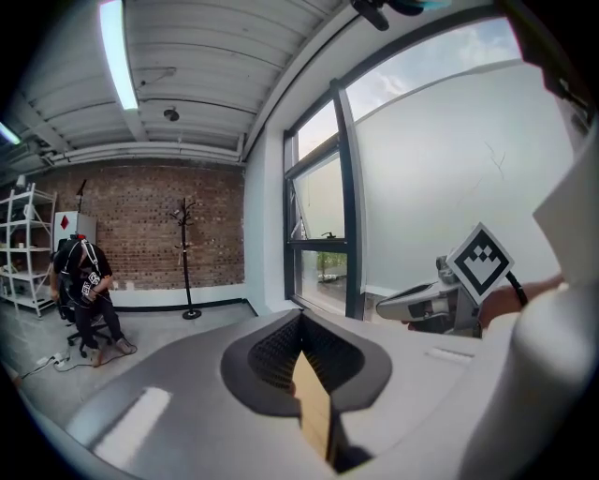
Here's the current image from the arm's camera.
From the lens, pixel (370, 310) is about 88.7 centimetres away.
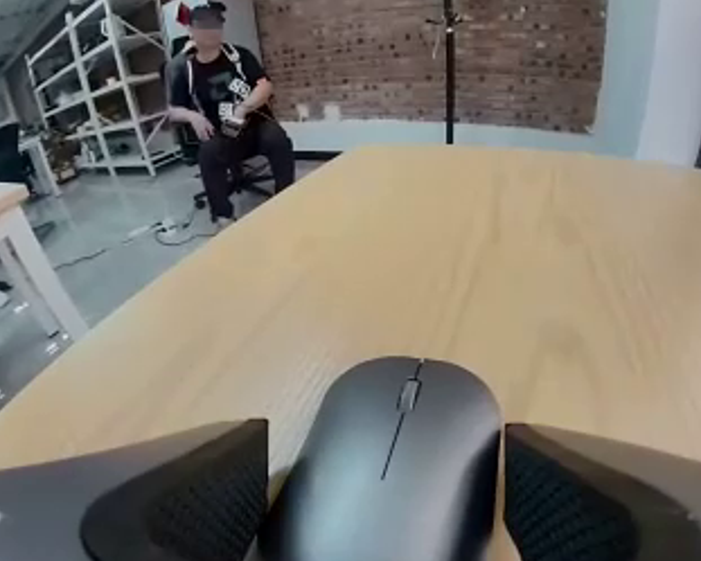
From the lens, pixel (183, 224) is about 217.2 centimetres away.
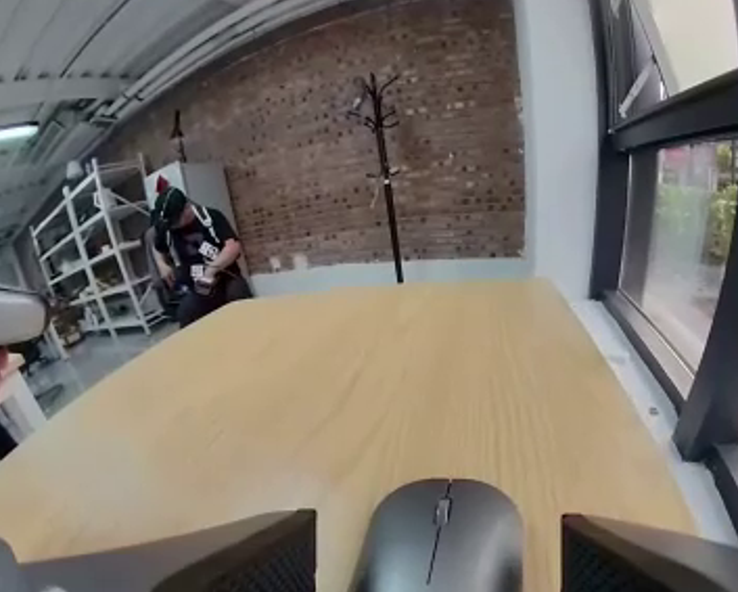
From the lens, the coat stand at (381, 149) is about 218.6 centimetres away.
